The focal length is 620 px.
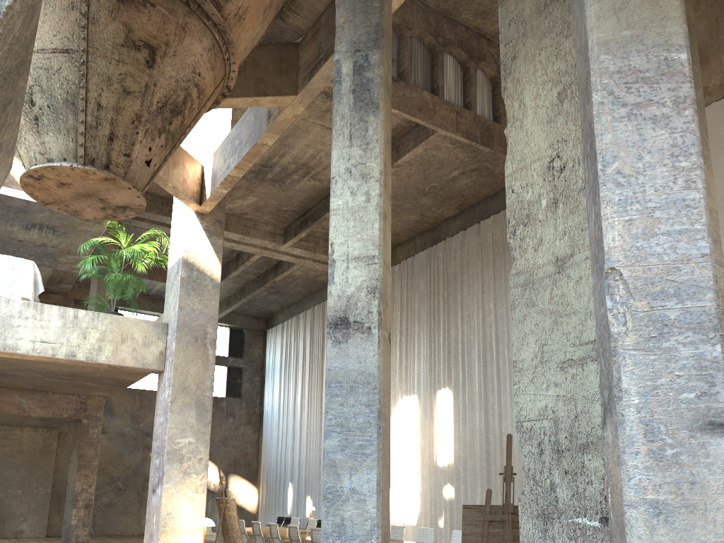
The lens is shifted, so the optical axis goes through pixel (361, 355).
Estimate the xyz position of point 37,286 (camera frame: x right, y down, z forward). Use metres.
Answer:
(-4.65, -0.98, 8.89)

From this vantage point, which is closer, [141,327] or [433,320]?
[141,327]

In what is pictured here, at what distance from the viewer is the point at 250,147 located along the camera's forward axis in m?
7.56

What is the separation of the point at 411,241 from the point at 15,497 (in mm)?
16092

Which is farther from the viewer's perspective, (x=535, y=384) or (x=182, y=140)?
(x=182, y=140)

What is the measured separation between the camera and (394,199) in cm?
1668

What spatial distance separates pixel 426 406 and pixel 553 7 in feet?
46.8

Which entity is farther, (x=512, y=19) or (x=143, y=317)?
(x=143, y=317)

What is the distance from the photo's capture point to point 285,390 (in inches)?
987

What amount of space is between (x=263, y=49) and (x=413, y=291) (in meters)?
12.2

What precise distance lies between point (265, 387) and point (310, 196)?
1210 cm

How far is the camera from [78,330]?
8436 mm

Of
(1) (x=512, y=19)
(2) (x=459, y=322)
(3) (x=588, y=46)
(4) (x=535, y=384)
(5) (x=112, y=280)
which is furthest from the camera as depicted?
(2) (x=459, y=322)

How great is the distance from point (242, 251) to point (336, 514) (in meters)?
17.9

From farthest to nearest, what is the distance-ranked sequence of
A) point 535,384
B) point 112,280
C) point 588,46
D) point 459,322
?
point 459,322 → point 112,280 → point 535,384 → point 588,46

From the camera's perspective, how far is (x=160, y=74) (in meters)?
4.24

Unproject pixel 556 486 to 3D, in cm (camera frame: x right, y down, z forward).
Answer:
(94, 63, 301)

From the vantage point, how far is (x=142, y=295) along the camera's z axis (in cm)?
2504

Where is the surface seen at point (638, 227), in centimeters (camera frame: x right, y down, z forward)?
(89, -42, 201)

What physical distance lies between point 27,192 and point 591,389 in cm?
397

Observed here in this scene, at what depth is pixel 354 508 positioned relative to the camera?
3.31 m

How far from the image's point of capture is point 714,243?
11.6 ft

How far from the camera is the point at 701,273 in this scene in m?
1.94
